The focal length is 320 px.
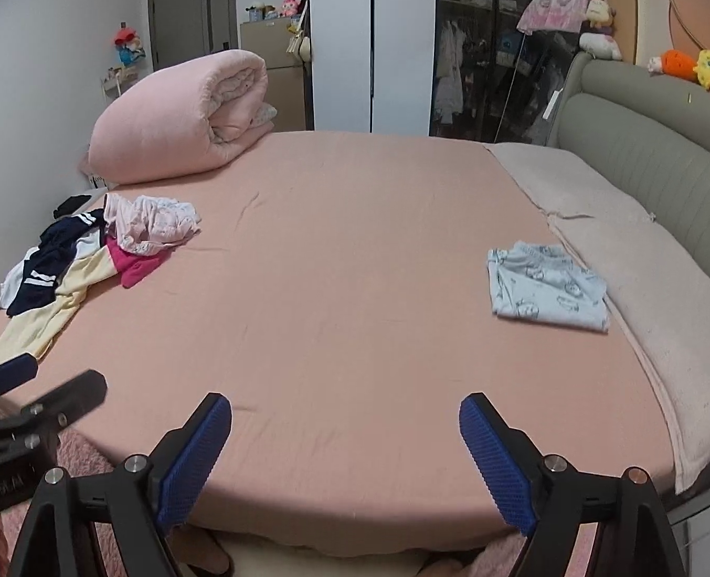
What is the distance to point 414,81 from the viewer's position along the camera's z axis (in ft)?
6.240

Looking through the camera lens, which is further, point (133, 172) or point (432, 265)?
point (133, 172)

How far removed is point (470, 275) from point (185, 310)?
498mm

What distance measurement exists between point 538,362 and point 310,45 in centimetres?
233.1

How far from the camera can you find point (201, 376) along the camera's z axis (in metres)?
0.384

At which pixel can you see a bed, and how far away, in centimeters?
(374,268), 57.2 centimeters

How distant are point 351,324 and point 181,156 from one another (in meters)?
0.854

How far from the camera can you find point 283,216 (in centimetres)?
72.3

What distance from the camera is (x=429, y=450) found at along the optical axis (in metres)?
0.318

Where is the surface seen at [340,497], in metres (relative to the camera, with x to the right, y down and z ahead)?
(-0.013, 0.207, 0.274)

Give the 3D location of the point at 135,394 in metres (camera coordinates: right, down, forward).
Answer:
(-0.299, 0.142, 0.348)

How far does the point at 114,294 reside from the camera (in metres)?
0.495

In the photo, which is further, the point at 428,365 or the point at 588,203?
the point at 588,203

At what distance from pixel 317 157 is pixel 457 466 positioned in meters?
1.033

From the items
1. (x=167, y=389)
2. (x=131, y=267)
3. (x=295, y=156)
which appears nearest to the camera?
(x=167, y=389)

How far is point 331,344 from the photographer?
436 millimetres

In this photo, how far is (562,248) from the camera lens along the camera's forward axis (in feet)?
2.186

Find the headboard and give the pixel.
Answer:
(663, 173)

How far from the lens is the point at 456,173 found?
97.5cm
